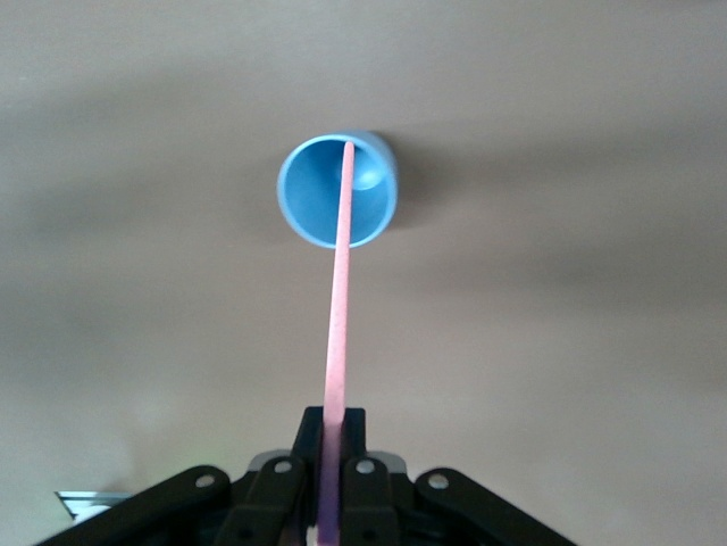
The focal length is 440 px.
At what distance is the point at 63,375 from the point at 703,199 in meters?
0.719

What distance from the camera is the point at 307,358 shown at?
1.603 ft

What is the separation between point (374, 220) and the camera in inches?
12.85

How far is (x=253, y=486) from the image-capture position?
10.9 cm

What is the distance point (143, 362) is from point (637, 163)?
55.3cm

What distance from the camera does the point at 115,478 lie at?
63.3cm

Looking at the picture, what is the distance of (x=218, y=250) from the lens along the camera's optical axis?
17.51 inches

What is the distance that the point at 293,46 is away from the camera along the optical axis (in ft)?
1.159

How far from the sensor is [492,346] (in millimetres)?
450

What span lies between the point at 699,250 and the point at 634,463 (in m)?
0.259

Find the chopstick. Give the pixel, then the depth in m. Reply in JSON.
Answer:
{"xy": [339, 296], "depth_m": 0.179}

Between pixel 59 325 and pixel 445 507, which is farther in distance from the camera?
pixel 59 325

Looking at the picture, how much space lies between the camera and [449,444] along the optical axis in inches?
20.28

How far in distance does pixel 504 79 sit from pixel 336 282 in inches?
9.95

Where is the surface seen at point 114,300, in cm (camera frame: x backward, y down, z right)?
(-49.1, 2.9, -28.4)

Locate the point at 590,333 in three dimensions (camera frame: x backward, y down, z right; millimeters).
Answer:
(-428, 58, 219)

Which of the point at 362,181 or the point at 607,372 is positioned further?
the point at 607,372

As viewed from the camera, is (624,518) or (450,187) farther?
(624,518)
